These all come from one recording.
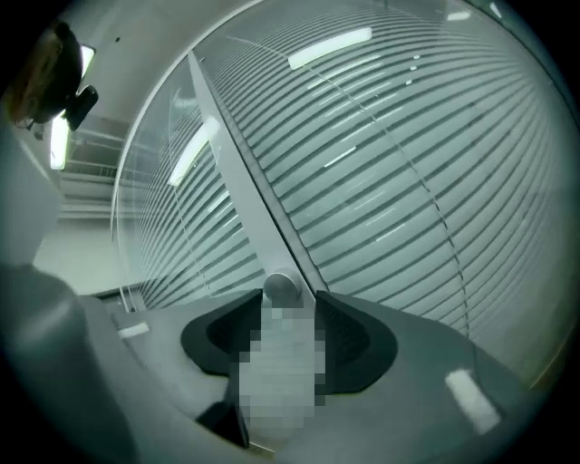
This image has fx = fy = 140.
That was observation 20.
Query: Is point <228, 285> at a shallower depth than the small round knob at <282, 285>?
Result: No.
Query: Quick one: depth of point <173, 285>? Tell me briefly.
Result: I'd say 255 mm.
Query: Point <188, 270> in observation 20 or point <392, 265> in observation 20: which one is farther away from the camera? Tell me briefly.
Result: Point <188, 270> in observation 20 sits farther back.
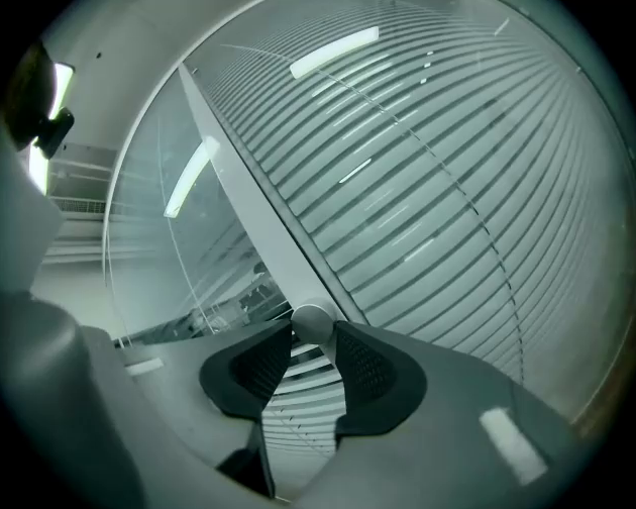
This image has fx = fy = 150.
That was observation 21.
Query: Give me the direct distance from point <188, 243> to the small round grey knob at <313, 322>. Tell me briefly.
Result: My estimate is 215 mm.
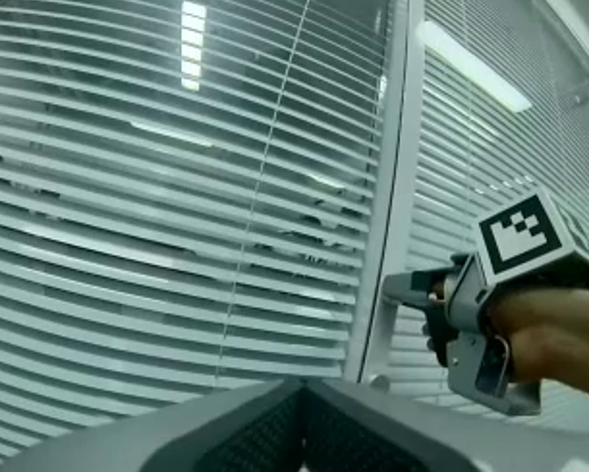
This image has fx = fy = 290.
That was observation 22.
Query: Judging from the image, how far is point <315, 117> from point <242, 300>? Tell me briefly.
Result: The distance is about 236 mm.
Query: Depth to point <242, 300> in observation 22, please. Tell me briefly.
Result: Approximately 301 mm.
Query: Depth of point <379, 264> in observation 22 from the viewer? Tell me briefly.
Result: I'd estimate 338 mm.
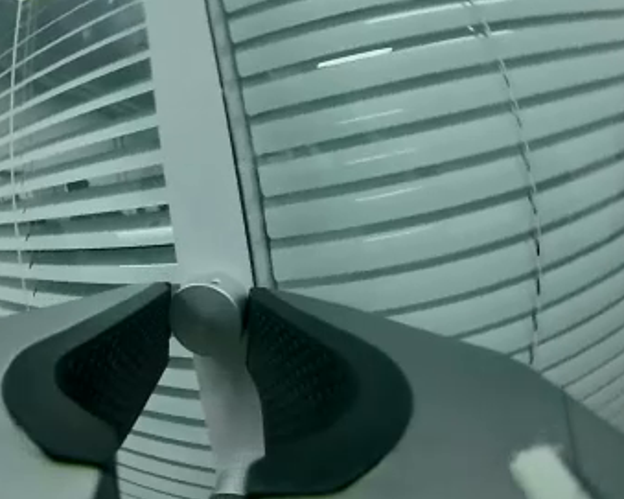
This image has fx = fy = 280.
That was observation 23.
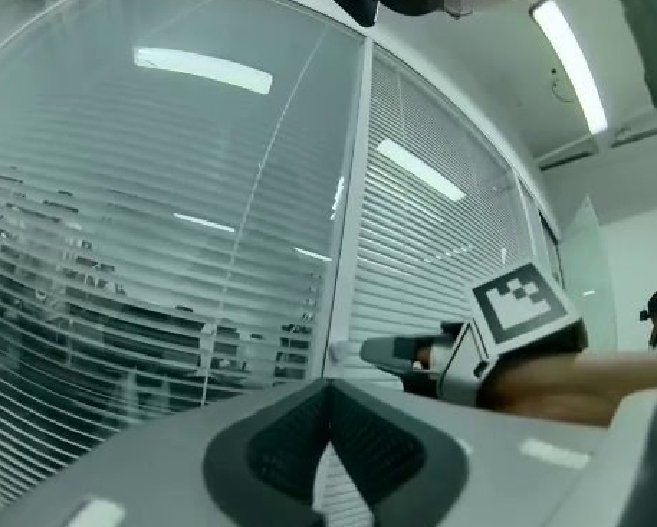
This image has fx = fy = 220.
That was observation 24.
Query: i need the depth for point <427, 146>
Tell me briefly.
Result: About 607 mm.
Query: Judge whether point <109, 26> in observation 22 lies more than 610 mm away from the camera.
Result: No.
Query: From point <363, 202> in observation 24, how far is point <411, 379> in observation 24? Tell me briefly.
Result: They're about 310 mm apart.
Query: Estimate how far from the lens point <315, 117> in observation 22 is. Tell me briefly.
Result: About 347 mm.
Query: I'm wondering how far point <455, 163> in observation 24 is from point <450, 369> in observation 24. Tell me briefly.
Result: About 773 mm.
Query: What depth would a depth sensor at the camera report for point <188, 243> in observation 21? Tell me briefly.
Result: 185 mm from the camera.
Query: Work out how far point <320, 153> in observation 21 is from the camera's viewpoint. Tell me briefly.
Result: I'd estimate 126 mm.
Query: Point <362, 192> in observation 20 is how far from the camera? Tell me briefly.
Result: Close to 121 mm.
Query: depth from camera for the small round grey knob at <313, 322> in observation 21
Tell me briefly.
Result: About 108 mm from the camera.
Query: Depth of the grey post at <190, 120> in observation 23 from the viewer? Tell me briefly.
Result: Its depth is about 111 mm.
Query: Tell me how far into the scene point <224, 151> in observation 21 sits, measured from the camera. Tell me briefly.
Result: 132 mm, roughly.
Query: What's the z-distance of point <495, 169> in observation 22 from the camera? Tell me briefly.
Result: About 456 mm from the camera.
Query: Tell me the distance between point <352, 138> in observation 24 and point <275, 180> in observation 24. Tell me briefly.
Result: 209 mm or so.
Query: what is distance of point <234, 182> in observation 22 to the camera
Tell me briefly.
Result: That's 309 mm.
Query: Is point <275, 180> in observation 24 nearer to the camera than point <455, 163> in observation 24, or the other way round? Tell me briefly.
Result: Point <275, 180> in observation 24 sits closer.
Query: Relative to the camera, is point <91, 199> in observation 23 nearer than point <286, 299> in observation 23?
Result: No.
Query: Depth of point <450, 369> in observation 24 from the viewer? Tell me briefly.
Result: Estimated at 130 mm.
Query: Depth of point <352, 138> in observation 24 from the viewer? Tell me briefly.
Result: Estimated at 435 mm.
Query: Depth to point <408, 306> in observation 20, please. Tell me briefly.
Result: The camera is 103 mm from point <408, 306> in observation 20.
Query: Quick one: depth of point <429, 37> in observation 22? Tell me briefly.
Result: The camera is 435 mm from point <429, 37> in observation 22.
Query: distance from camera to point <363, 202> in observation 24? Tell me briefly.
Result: 392 mm, roughly.
